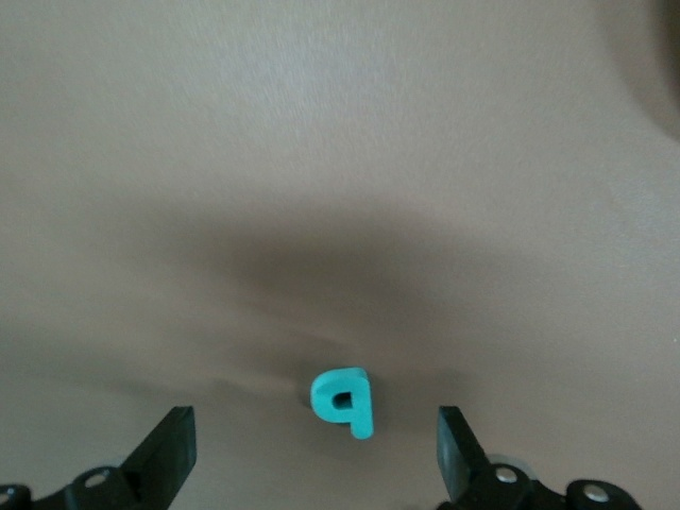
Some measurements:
Q1. Which is the more distant of pixel (138,332) and pixel (565,477)? Reply in plain English.
A1. Between pixel (138,332) and pixel (565,477), the greater distance from the camera belongs to pixel (565,477).

